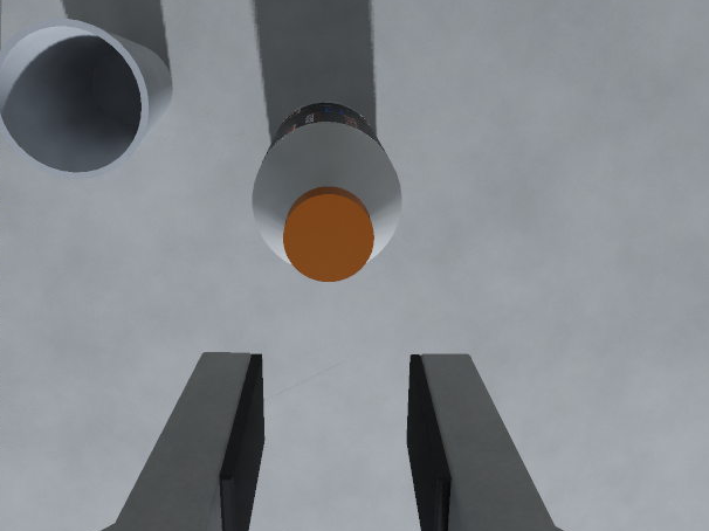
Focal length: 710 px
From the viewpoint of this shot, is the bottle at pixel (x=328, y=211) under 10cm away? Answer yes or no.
No
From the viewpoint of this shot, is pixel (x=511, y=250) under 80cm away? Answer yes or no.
Yes
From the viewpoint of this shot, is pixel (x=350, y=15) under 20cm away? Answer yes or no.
No
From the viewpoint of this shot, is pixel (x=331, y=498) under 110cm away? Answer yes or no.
Yes
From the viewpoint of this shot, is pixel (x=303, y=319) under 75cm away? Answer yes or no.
Yes
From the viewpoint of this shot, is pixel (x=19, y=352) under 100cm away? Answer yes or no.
Yes
